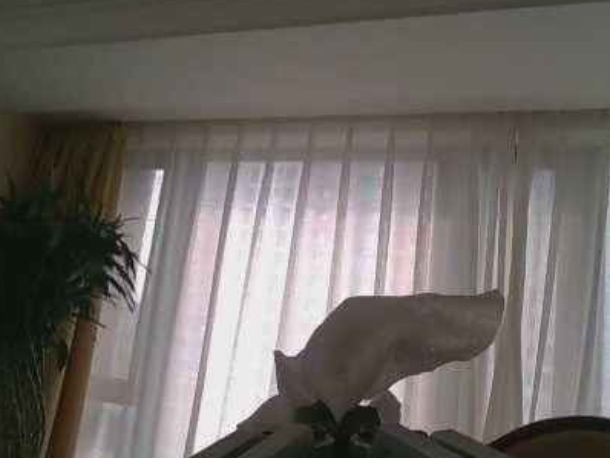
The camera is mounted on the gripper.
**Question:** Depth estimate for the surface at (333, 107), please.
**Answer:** approx. 2646mm

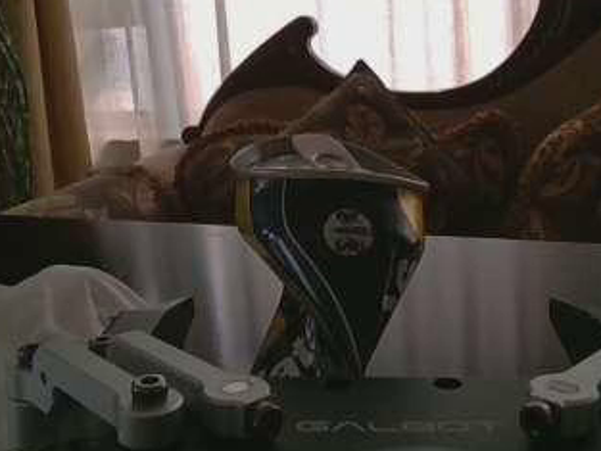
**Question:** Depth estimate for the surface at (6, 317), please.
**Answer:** approx. 254mm

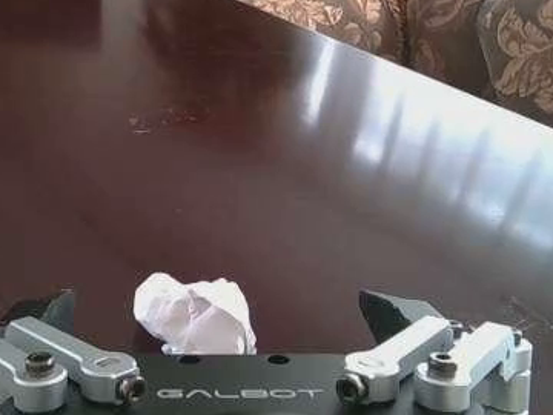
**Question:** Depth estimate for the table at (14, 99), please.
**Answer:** approx. 373mm

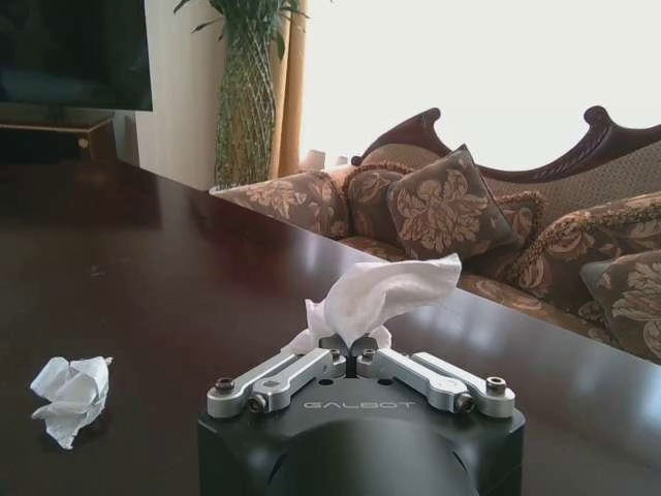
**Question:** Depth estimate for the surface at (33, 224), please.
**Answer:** approx. 473mm

